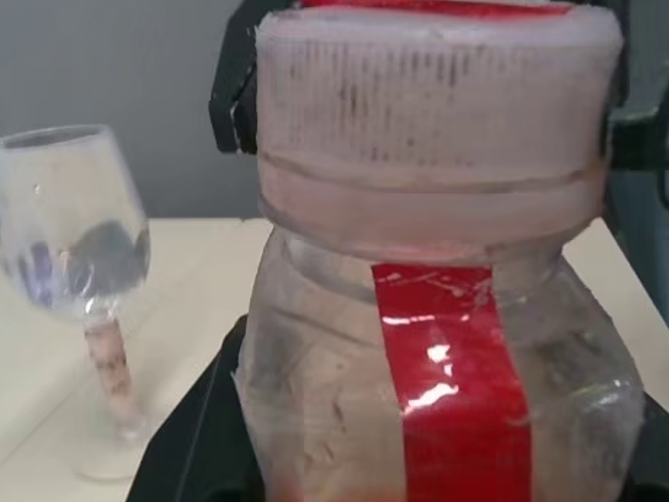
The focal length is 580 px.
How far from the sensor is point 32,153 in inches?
9.96

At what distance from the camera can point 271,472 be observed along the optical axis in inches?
2.39

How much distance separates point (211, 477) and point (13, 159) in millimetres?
237

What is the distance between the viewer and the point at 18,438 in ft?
1.078

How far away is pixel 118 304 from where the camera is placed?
11.33 inches

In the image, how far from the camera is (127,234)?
279 mm

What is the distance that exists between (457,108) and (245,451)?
0.138ft

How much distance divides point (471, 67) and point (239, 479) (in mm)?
47

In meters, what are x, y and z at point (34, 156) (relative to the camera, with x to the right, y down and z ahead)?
(-0.131, -0.041, 0.253)

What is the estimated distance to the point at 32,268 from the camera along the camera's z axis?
10.18 inches

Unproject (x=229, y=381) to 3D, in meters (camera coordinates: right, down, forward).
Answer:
(-0.013, 0.016, 0.070)

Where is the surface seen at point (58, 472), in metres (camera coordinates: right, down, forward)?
(-0.145, 0.117, 0.301)

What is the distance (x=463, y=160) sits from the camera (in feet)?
0.179

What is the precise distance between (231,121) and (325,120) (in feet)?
0.081

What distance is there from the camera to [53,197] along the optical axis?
0.256 metres

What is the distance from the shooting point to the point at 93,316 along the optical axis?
280mm
